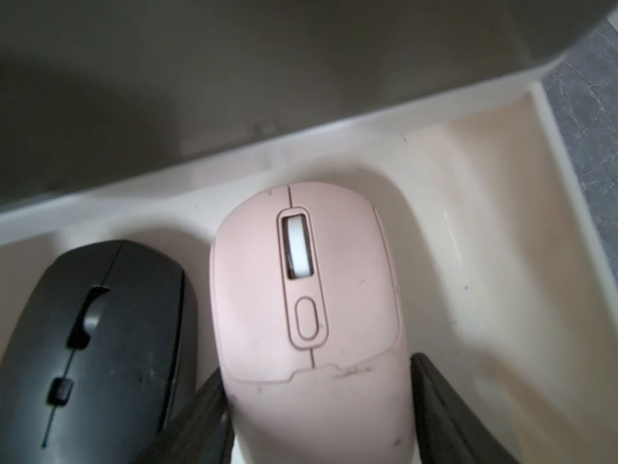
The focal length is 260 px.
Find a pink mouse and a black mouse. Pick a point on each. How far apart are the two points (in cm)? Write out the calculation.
Pink mouse: pixel (308, 314), depth ≈ 7.2 cm
Black mouse: pixel (87, 382), depth ≈ 7.5 cm
Offset across the image ≈ 6.7 cm
Depth offset = 7.5 - 7.2 = 0.3 cm
Distance = sqrt(offset across the image^2 + depth offset^2) = sqrt(6.7^2 + 0.3^2) = 6.7 cm
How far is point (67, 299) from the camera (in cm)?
8.2
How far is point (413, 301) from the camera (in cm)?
10.1
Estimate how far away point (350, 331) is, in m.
0.073
